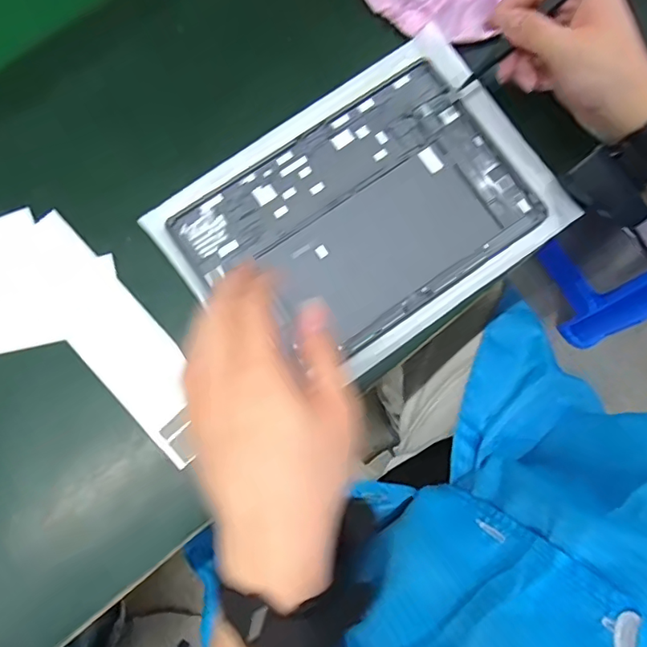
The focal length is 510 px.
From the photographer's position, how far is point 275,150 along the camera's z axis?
0.409 m

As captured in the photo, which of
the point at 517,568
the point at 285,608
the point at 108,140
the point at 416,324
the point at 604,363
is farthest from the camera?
the point at 604,363

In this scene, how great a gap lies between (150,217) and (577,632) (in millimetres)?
368

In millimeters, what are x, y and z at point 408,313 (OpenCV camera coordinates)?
(66, -8, 392)

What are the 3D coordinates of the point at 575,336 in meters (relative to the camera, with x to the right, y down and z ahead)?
(0.546, 0.029, 1.105)

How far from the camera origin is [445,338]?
25.56 inches

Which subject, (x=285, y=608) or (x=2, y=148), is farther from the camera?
(x=2, y=148)

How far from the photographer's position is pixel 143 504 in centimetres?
37.1

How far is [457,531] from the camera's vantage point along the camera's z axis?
0.318 metres

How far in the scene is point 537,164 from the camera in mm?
415

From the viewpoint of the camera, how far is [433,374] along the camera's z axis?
0.644 metres

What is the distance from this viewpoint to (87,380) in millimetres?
385

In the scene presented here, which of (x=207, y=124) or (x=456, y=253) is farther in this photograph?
(x=207, y=124)

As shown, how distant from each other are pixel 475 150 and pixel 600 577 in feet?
1.056

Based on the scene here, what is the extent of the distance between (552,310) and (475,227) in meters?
0.864

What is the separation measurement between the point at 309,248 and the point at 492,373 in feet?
0.858

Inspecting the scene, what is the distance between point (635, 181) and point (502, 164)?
9.8 cm

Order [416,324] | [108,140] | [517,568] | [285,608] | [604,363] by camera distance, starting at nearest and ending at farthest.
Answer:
[285,608], [517,568], [416,324], [108,140], [604,363]

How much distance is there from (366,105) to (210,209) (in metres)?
0.155

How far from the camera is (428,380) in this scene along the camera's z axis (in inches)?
25.11

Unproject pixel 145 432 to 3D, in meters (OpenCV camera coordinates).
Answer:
(-0.132, 0.081, 0.380)

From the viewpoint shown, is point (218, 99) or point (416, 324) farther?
point (218, 99)

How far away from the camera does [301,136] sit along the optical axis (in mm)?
412
